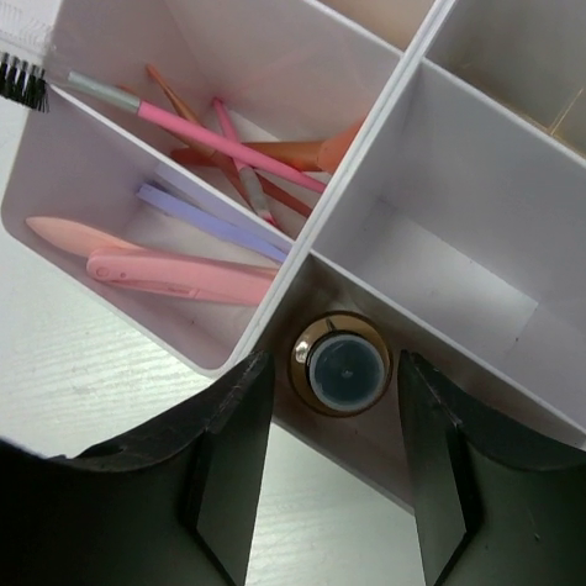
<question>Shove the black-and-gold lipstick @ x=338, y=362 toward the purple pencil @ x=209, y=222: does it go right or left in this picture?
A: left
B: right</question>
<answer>A</answer>
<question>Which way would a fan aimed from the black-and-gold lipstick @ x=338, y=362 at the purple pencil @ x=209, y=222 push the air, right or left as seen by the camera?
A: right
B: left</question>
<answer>B</answer>
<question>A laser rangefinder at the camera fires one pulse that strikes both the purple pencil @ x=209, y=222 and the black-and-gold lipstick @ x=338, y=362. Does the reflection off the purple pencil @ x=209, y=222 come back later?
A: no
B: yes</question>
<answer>B</answer>
